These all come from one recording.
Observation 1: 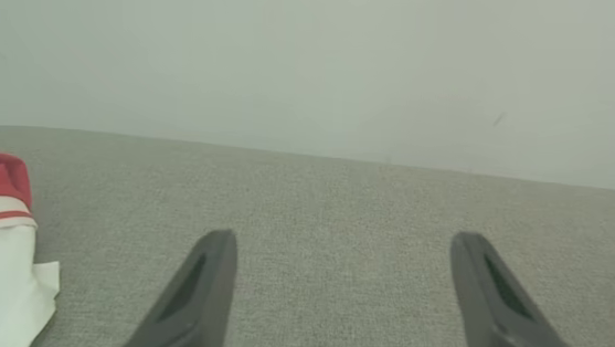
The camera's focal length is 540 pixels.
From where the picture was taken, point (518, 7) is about 0.601 meters away.
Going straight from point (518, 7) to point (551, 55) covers 0.070 meters.
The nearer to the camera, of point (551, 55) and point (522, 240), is point (522, 240).
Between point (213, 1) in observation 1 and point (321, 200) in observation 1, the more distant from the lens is point (213, 1) in observation 1.
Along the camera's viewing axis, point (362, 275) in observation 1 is 0.305 meters out.
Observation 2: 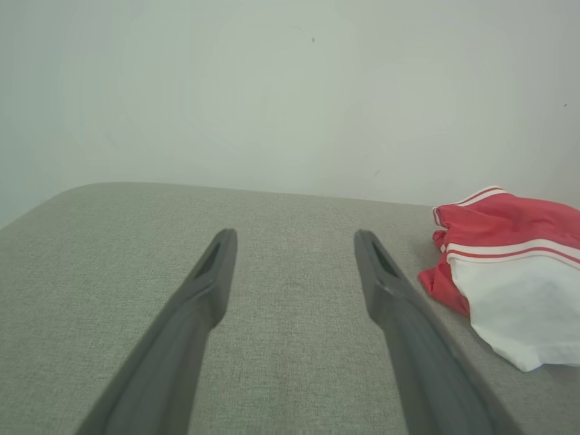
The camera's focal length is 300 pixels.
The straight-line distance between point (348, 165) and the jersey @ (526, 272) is 0.471 meters.
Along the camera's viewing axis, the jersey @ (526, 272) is 0.242 meters out.
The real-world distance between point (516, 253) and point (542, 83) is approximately 0.589 meters.
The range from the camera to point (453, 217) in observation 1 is 0.381 meters.
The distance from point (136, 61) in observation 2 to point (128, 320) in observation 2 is 0.551 meters.
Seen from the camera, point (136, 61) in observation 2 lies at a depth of 0.578 meters.
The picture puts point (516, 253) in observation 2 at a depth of 0.257 meters.
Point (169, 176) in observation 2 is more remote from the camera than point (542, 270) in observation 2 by 0.435 meters.
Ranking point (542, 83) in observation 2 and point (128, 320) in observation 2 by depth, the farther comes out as point (542, 83) in observation 2.
